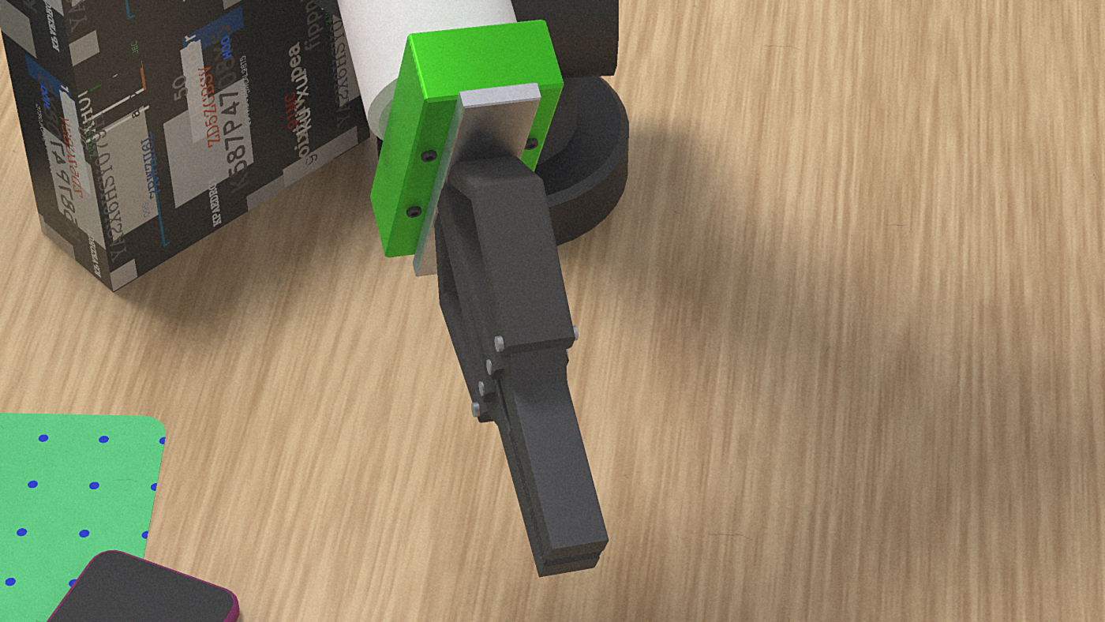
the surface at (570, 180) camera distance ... 115.9 cm.
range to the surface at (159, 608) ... 101.3 cm.
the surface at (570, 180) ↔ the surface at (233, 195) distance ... 16.4 cm.
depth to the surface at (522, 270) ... 71.6 cm.
